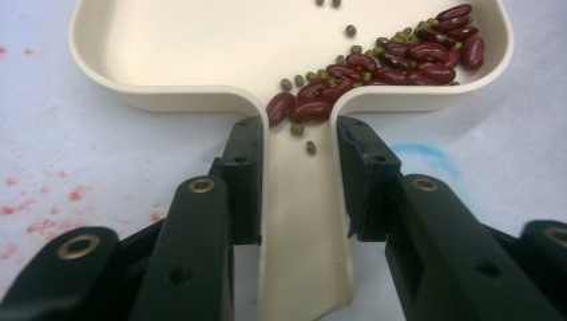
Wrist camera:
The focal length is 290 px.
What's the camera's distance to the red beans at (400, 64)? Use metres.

~0.114 m

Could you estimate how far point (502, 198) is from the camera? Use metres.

~0.112 m

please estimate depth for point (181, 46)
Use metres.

~0.127 m

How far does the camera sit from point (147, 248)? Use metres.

~0.060 m

